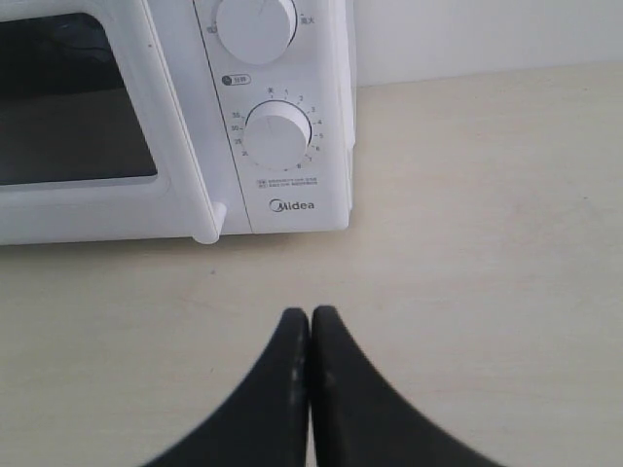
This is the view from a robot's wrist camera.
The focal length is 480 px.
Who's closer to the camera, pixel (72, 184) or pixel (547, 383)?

pixel (547, 383)

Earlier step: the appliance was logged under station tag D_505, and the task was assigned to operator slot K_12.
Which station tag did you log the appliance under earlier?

The appliance was logged under station tag D_505.

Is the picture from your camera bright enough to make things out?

Yes, the scene is brightly and evenly lit, so things are easy to make out.

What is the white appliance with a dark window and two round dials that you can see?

A microwave oven

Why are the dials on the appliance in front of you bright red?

The dials aren't red; they are white.

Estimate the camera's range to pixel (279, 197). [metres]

0.368

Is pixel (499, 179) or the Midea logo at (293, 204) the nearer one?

Midea logo at (293, 204)

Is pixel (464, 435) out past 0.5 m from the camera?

Nope.

